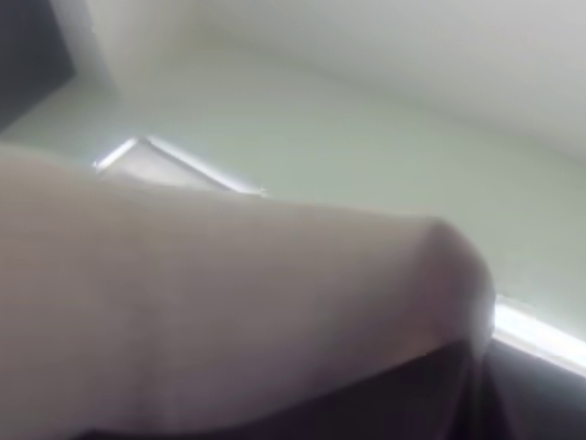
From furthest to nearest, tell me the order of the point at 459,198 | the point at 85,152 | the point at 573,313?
1. the point at 85,152
2. the point at 459,198
3. the point at 573,313

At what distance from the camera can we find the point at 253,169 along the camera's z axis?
1351 millimetres

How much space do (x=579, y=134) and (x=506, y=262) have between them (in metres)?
0.32

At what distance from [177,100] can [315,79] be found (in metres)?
0.40

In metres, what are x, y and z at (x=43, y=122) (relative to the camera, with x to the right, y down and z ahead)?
(-0.810, -0.286, 1.744)

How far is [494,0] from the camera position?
1.03m

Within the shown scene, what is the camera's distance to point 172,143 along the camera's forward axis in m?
1.49

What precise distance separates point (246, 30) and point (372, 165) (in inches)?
26.66

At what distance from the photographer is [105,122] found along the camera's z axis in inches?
64.87

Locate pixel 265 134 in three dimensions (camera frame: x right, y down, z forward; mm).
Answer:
(-70, -202, 1425)

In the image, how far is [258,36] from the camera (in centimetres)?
164.8

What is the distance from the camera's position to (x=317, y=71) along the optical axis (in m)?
1.55

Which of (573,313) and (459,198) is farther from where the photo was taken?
(459,198)

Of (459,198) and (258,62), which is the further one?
(258,62)

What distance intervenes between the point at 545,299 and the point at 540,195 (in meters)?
0.25

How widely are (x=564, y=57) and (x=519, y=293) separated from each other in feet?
1.49

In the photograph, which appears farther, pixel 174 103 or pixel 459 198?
pixel 174 103

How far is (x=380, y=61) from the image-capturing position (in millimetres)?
1360

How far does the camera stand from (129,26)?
170.8 centimetres

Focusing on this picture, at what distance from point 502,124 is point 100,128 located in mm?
1101

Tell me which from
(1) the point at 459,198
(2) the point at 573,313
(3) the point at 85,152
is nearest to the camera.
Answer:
(2) the point at 573,313

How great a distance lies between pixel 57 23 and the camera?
182.6 cm

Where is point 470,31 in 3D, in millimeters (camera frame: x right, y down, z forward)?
(347, -387, 1123)
